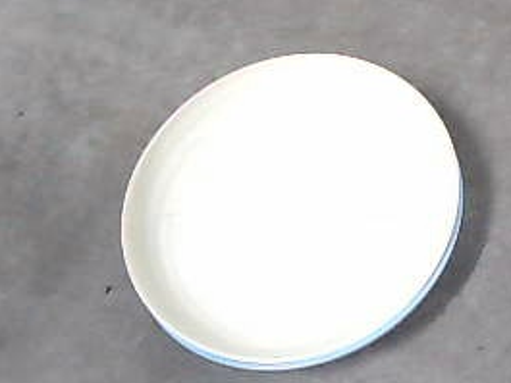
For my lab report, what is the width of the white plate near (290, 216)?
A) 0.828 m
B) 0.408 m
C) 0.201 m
C) 0.201 m
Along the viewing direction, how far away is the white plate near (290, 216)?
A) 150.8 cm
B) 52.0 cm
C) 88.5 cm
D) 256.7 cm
B) 52.0 cm
